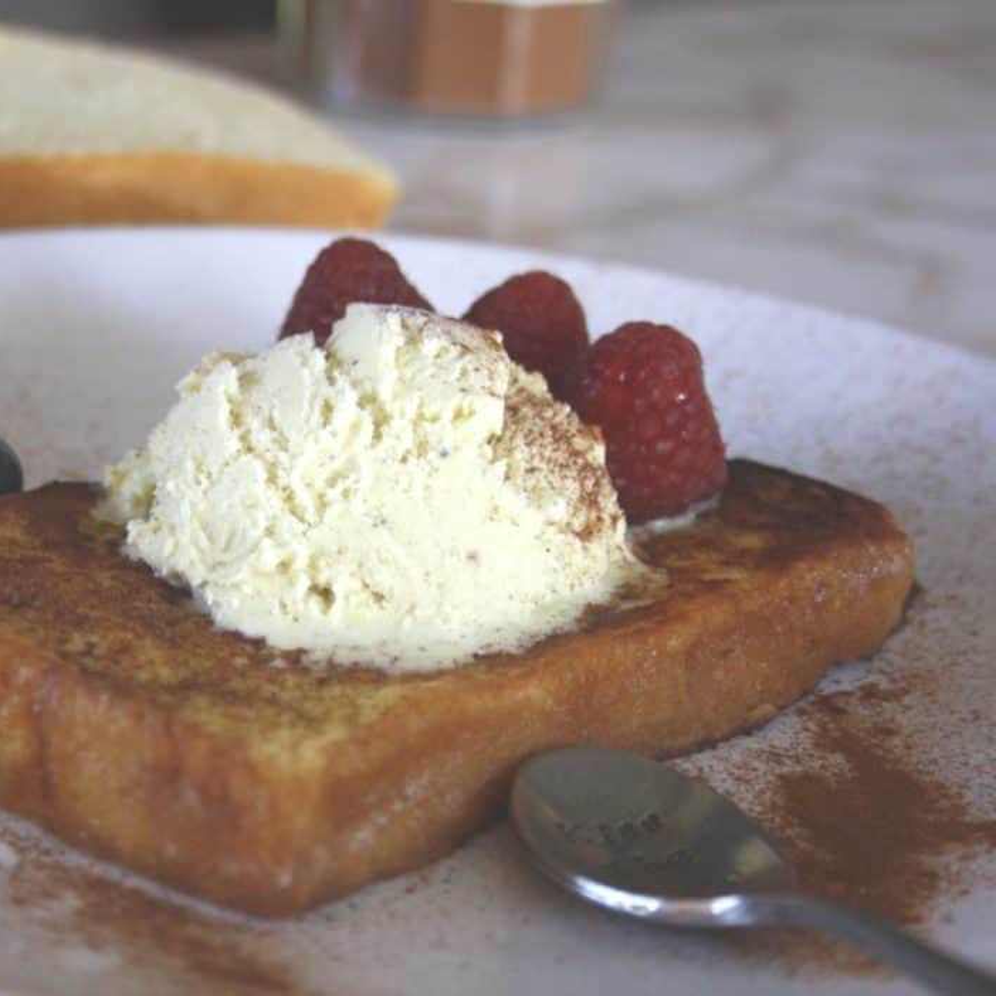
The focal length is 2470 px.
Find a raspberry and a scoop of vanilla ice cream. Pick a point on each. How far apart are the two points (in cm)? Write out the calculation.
Raspberry: pixel (653, 420), depth ≈ 28.7 cm
Scoop of vanilla ice cream: pixel (376, 497), depth ≈ 26.5 cm
Gap in the image plane ≈ 3.4 cm
Depth gap = 28.7 - 26.5 = 2.2 cm
Straight-line distance = √(gap in the image plane² + depth gap²) = √(3.4² + 2.2²) = 4.0 cm
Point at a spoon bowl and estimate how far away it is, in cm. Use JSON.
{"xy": [643, 836], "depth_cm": 24.4}
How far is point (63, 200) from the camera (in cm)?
41.3
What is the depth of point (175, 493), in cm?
27.2
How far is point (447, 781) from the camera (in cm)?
25.1
